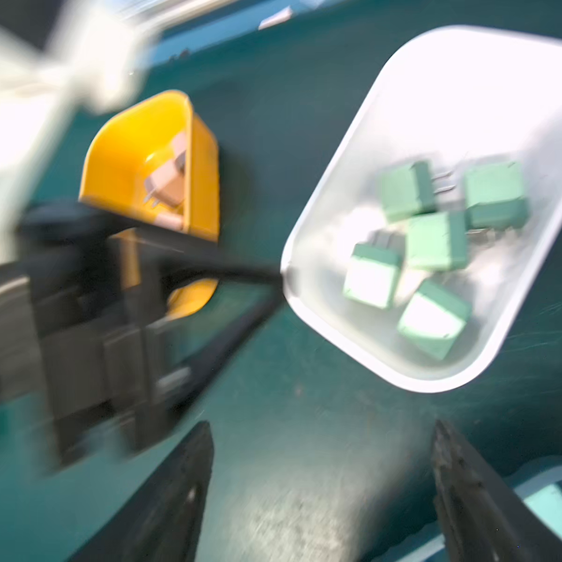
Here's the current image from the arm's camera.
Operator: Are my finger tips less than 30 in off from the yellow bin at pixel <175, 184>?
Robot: Yes.
